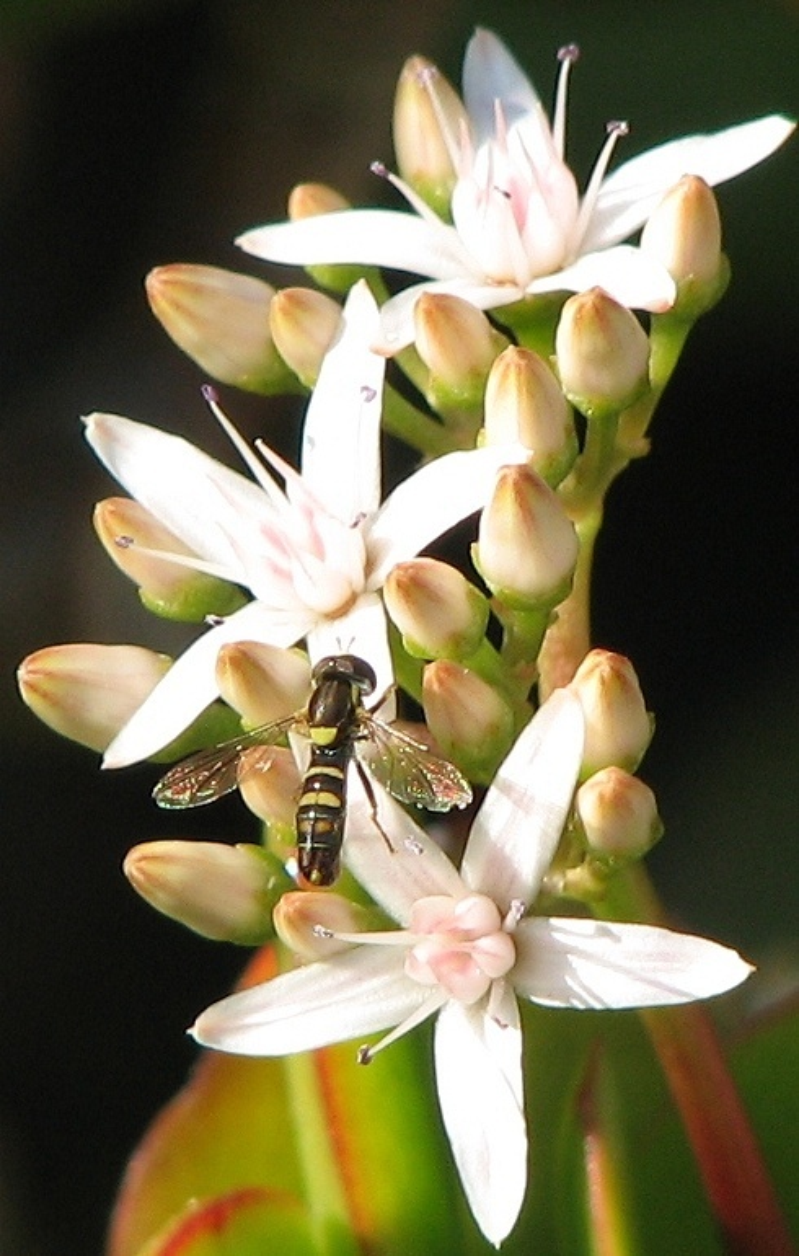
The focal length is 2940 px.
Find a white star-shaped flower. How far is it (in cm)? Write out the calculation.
Location: (472, 959)
Edges: (364, 1057), (584, 729)
Size in the image = sqrt((584 - 364)**2 + (1057 - 729)**2) = 395 px
Physical size ~ 1.3 cm
Depth = focal length * physical size / size in the image = 2940 * 1.3 / 395 = 9.7 cm
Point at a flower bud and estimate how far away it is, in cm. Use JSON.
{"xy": [211, 886], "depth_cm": 9.6}
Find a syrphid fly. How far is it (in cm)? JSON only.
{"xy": [326, 765], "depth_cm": 9.3}
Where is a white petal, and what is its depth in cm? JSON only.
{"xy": [618, 964], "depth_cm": 9.1}
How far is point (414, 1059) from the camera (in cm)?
9.9
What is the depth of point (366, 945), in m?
0.095
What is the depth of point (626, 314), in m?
0.098
